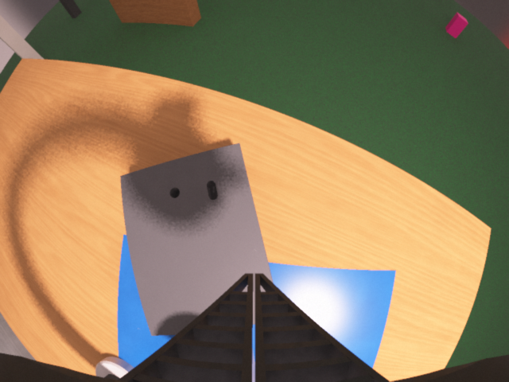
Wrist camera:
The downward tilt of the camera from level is 79 deg.
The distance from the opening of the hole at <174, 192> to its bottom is 20 mm.
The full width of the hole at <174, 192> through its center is 11 mm.
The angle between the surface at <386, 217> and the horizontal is 0 deg.
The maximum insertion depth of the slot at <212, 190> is 15 mm.
